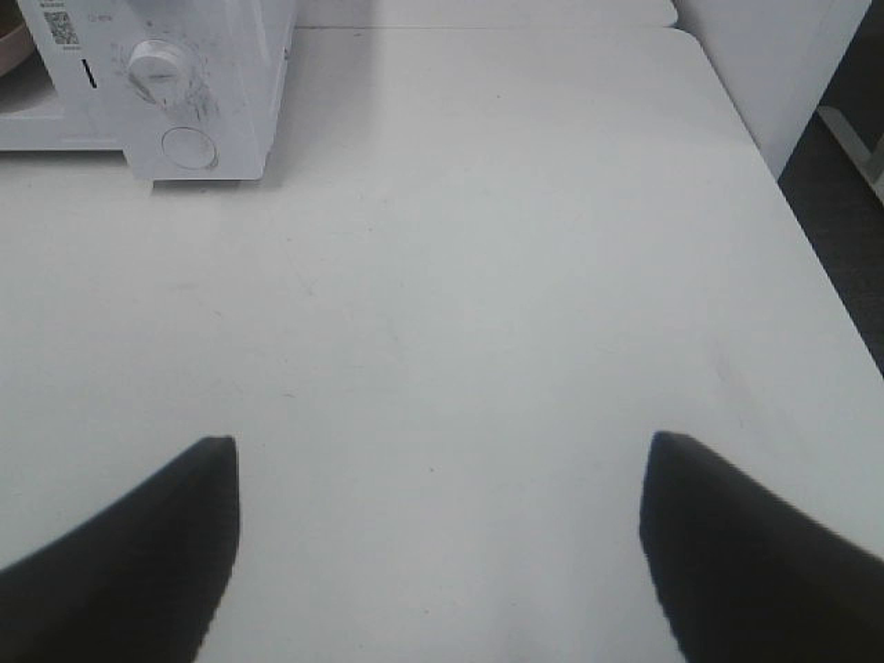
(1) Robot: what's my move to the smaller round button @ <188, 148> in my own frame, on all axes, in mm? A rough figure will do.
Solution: Left by 168 millimeters, up by 2 millimeters, forward by 392 millimeters.
